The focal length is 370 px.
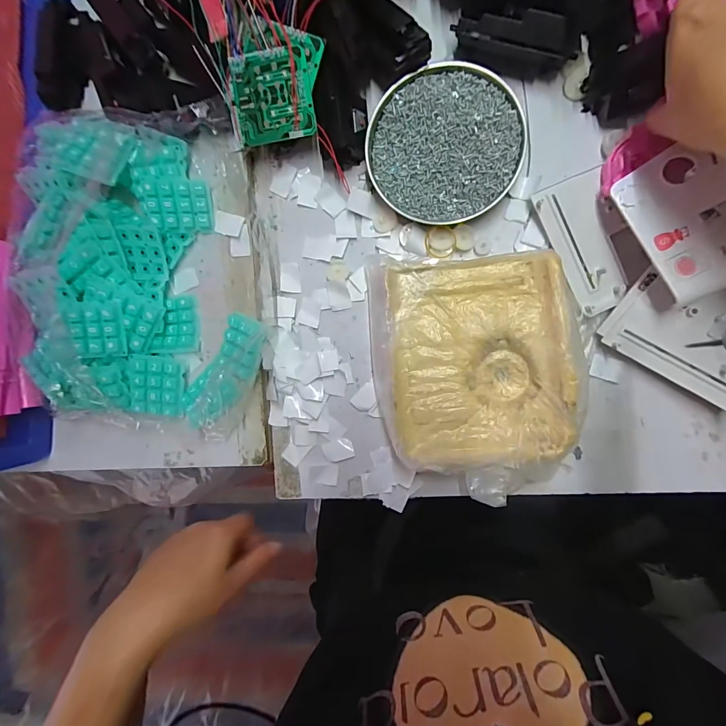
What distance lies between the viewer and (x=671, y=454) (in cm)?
31.6

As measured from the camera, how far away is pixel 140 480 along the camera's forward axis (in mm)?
669

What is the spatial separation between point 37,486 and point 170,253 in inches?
26.90

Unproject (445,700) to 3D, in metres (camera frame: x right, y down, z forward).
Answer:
(0.044, 0.180, 0.194)

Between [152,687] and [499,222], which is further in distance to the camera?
[152,687]

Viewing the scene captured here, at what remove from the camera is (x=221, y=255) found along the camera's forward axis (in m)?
0.372

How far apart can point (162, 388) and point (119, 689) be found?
0.748 ft

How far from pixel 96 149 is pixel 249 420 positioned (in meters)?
0.280

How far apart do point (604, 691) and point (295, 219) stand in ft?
1.350

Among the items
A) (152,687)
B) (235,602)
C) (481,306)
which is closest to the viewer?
(481,306)

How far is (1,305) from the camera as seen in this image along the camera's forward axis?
0.352 metres

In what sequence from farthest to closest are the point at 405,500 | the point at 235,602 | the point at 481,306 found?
the point at 235,602, the point at 405,500, the point at 481,306

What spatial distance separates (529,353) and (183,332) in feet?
1.069

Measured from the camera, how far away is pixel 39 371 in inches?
13.70

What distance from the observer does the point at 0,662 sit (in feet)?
2.687

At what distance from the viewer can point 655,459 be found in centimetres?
31.8

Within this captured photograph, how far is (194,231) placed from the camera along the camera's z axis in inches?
14.57

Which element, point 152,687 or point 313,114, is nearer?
point 313,114

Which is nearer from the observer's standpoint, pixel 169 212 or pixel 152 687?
pixel 169 212

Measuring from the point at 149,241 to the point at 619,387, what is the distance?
454 mm

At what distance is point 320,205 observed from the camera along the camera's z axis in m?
0.364

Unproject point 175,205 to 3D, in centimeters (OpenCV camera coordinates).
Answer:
(-17.7, -15.0, 35.9)

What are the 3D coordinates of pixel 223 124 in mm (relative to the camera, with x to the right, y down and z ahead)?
(-125, -213, 337)
